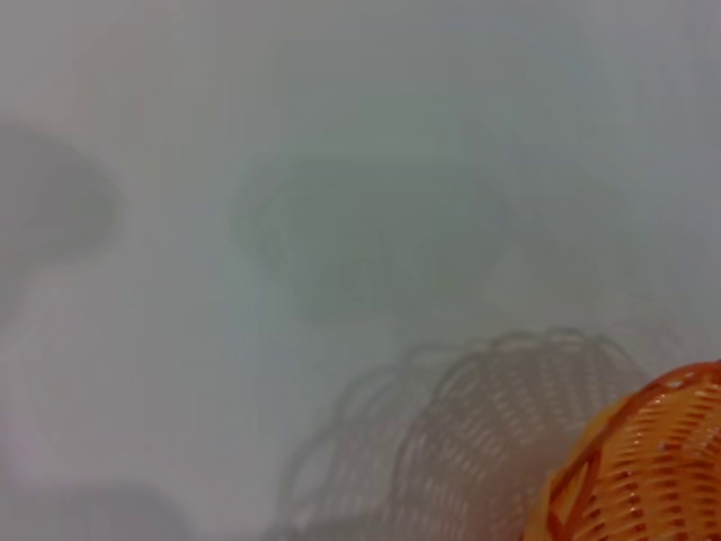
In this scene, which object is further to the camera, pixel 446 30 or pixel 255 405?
pixel 446 30

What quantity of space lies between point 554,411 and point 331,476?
107 millimetres

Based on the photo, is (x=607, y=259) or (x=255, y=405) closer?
(x=255, y=405)

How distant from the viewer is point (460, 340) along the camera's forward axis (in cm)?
24.4

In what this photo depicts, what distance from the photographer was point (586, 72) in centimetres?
33.3

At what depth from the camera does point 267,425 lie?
0.628 feet

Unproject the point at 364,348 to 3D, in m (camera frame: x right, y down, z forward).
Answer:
(0.004, 0.024, 0.217)

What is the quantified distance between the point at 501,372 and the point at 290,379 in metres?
0.091

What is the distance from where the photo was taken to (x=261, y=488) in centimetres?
18.6

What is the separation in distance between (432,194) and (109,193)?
0.117m

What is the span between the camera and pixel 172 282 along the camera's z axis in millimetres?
184

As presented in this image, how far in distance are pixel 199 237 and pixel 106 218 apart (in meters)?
0.025

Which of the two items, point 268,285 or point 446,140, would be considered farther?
point 446,140

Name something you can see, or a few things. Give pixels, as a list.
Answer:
- basket [648,467]

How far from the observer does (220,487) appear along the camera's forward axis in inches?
7.06

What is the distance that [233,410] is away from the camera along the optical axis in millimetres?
186

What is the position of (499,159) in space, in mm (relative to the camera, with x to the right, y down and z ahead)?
(59, -46, 279)

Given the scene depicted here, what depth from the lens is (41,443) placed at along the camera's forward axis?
0.157 metres
